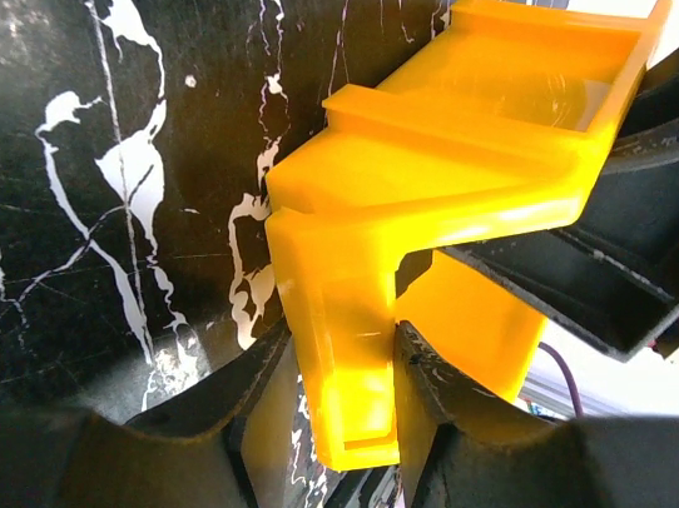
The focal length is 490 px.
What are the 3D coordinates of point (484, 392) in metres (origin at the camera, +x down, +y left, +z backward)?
(0.026, -0.027, -0.089)

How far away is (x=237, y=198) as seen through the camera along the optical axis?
12.9 cm

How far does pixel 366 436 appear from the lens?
15.8 centimetres

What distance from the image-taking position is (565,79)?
15.5 centimetres

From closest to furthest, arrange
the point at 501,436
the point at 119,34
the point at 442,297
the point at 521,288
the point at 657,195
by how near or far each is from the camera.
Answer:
1. the point at 501,436
2. the point at 119,34
3. the point at 657,195
4. the point at 521,288
5. the point at 442,297

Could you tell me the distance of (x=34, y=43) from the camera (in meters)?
0.08

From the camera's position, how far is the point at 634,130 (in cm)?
15.3

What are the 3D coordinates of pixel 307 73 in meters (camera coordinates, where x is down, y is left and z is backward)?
(-0.050, 0.009, -0.137)

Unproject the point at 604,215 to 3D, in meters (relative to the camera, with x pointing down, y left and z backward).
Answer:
(-0.011, -0.076, -0.138)

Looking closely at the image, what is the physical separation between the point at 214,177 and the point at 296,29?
0.145 feet

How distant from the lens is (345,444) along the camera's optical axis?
0.519 feet

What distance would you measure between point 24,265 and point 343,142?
8.5cm

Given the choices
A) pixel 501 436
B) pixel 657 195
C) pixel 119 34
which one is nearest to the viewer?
pixel 501 436

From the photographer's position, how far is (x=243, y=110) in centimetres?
12.0

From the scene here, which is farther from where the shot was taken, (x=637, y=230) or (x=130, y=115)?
(x=637, y=230)

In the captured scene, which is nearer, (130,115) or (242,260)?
(130,115)

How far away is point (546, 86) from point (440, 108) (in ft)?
0.12

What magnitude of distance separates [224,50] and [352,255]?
54mm

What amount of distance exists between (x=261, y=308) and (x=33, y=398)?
0.07 meters

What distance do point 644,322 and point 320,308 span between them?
92mm

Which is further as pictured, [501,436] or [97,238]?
[97,238]

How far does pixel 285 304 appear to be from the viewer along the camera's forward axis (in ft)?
0.43

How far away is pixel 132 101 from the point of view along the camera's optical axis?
0.09 metres
